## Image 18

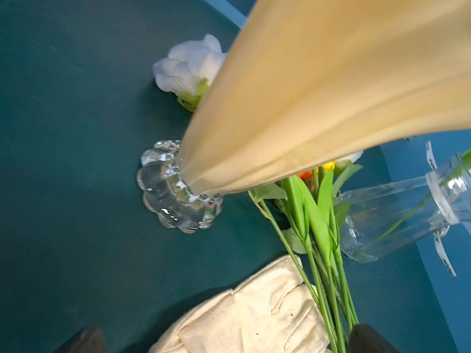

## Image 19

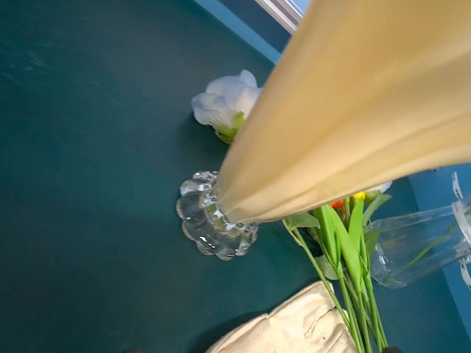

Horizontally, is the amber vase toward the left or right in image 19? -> right
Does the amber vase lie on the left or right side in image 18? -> right
